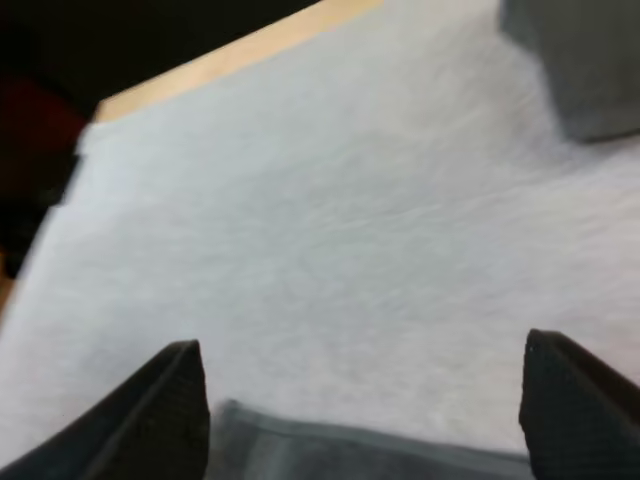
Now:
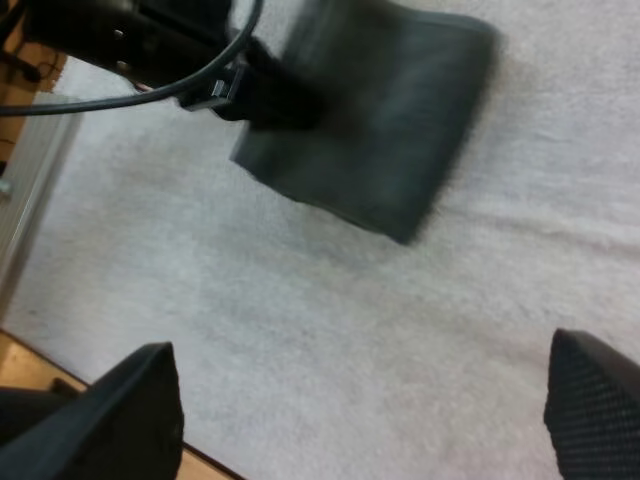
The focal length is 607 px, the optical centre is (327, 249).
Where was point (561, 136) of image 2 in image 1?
out of view
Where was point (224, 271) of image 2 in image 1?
out of view
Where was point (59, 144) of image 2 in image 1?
out of view
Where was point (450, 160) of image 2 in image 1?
out of view
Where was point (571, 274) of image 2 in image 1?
out of view
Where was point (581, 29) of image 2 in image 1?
[499, 397]
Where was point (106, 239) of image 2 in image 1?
out of view
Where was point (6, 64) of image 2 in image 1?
out of view
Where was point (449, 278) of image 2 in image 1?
out of view
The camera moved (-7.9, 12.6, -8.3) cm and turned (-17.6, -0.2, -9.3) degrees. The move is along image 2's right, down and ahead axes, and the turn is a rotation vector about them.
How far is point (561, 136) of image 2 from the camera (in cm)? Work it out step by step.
Match in image 1: out of view, so can't triangulate
Depth by eye ≈ 36.4 cm
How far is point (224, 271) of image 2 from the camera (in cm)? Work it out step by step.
Match in image 1: out of view, so can't triangulate
Depth by eye ≈ 48.6 cm
